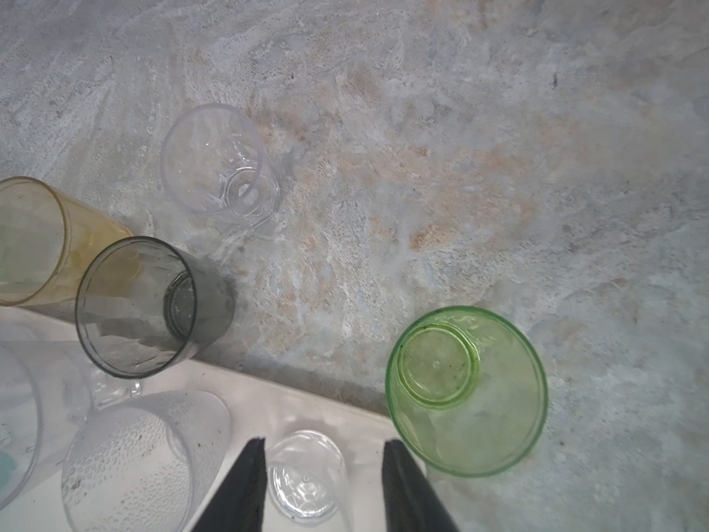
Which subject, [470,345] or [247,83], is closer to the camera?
[470,345]

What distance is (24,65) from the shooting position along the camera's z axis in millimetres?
292

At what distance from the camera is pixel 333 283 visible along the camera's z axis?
257 mm

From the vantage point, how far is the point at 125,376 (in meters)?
0.18

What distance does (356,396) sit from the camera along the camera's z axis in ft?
0.81

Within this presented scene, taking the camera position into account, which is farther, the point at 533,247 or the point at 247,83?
the point at 247,83

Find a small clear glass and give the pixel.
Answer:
(221, 169)

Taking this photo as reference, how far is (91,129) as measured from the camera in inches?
11.07

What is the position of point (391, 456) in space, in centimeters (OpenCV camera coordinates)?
(0.9, 4.4, 8.8)

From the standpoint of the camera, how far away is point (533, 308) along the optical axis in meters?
0.25

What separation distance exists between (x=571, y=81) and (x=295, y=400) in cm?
29.4

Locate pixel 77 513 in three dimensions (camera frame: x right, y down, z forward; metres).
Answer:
(-0.144, 0.121, 0.168)

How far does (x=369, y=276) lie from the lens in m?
0.26

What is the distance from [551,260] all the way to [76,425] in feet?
1.03

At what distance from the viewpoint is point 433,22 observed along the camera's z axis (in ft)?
0.90

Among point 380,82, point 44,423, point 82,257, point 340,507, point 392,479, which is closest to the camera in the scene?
point 392,479

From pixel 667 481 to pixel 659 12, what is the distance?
11.73 inches

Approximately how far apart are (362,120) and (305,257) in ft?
0.36
